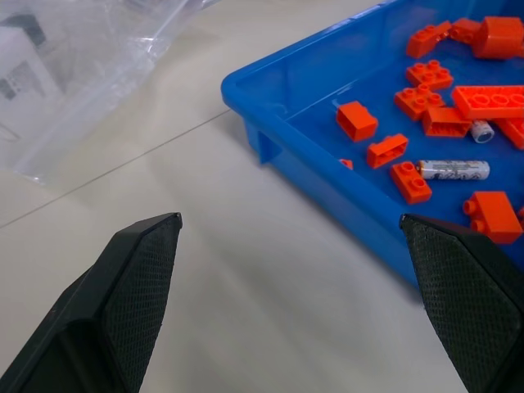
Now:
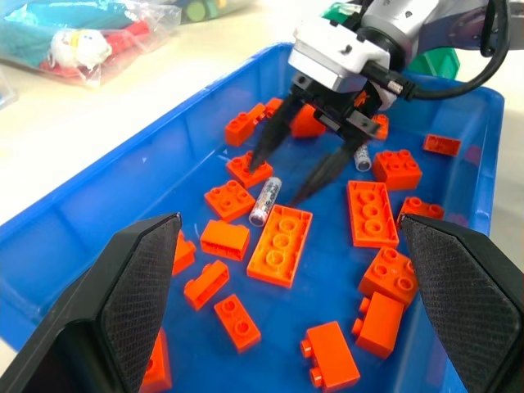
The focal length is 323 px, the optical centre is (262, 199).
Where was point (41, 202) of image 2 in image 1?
[275, 56]
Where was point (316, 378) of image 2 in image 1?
[479, 225]
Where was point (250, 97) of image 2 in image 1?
[436, 14]
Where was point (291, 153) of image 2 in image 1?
[472, 70]
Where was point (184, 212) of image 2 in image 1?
[365, 99]
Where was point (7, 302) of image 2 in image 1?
[259, 110]
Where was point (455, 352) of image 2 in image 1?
on the gripper
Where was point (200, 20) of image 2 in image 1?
out of view
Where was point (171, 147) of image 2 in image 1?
[366, 41]
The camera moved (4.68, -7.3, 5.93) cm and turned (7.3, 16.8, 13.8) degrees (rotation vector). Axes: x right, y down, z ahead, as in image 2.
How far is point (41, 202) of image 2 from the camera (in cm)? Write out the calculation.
In image 1: (275, 56)
Lens distortion: small
Without the rotation = (275, 56) rotated by (-7.3, -16.8, -13.8) degrees = (151, 110)
Parallax in x = 151 − 41 = 110 px
Pixels from centre = 151 − 262 = -111 px
Depth = (focal length × move right − pixels from centre × move ahead) ÷ parallax = (323 × 4.68 − (-111) × 5.93) ÷ 110 = (1511.64 − (-658.23)) ÷ 110 = 2169.87 ÷ 110 = 19.7 cm
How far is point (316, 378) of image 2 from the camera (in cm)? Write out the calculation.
In image 1: (479, 225)
Lens distortion: small
Without the rotation = (479, 225) rotated by (-7.3, -16.8, -13.8) degrees = (368, 225)
Parallax in y = 225 − 378 = -153 px
Pixels from centre = 225 − 199 = 26 px
Depth = (focal length × move down − pixels from centre × move ahead) ÷ parallax = (323 × (-7.3) − 26 × 5.93) ÷ (-153) = (-2357.9 − 154.18) ÷ (-153) = -2512.08 ÷ (-153) = 16.4 cm
